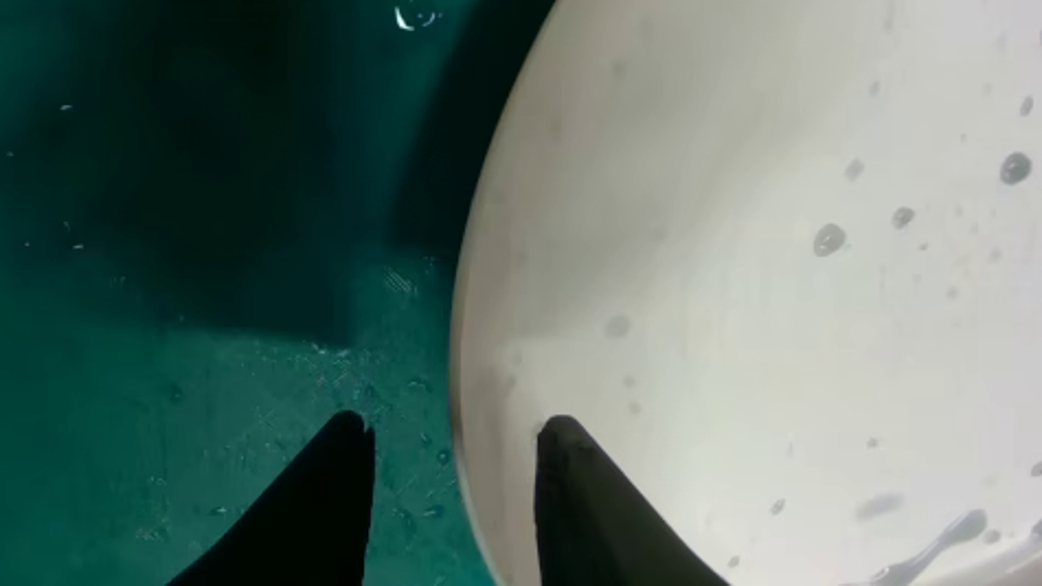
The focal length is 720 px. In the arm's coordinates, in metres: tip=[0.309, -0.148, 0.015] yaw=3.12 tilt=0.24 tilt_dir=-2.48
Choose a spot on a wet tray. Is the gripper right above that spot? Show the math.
Wet tray: pixel (80, 130)
Spot straight below the gripper: (425, 370)
Error right in the image ≈ -0.046 m
Error up in the image ≈ 0.040 m
Image right, in the arm's axes = (cos(yaw), sin(yaw)) = (cos(3.12), sin(3.12)) = (-1.000, 0.022)
Image up, in the arm's axes = (-sin(yaw), cos(yaw)) = (-0.022, -1.000)
Move = error right * image right + error up * image up = -0.046 * (-1.000, 0.022) + 0.040 * (-0.022, -1.000) = (0.045, -0.041) m
Goal = tip + move = (0.309, -0.148) + (0.045, -0.041) = (0.354, -0.189) m
Distance to move = sqrt(0.045^2 + (-0.041)^2) = 0.061 m
Lined up (within 0.02 m)? 0.061 >= 0.02, so no
